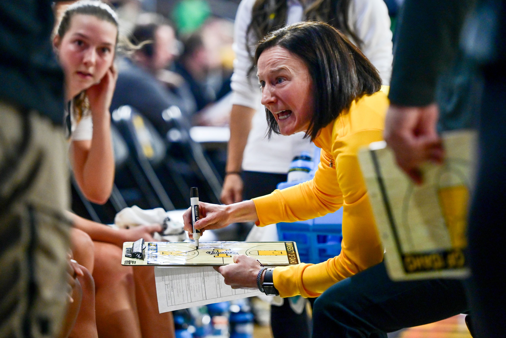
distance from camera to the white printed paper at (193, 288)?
~1.63 m
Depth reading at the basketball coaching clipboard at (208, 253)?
~1.67 m
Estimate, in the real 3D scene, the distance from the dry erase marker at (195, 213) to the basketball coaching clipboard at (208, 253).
~0.10 m
